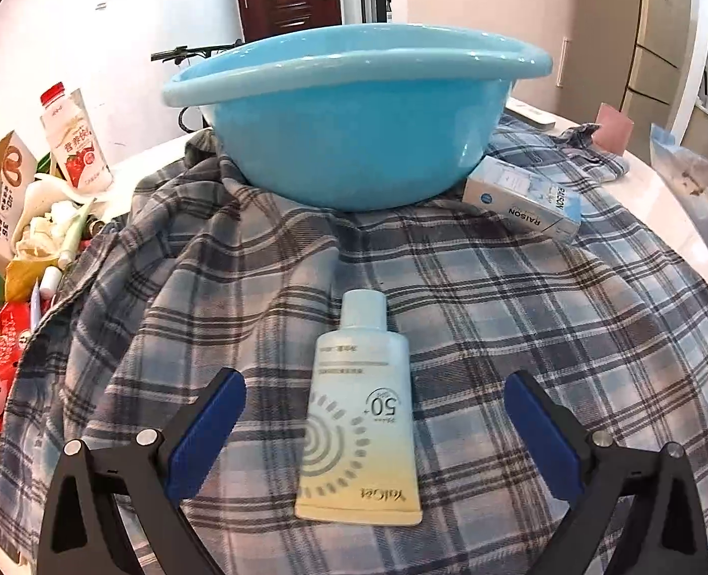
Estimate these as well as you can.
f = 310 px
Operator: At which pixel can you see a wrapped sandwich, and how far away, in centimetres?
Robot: Not found.
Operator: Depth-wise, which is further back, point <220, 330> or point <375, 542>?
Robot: Point <220, 330>.
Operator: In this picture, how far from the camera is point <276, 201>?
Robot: 19.5cm.
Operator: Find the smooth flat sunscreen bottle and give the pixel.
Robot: <358, 418>
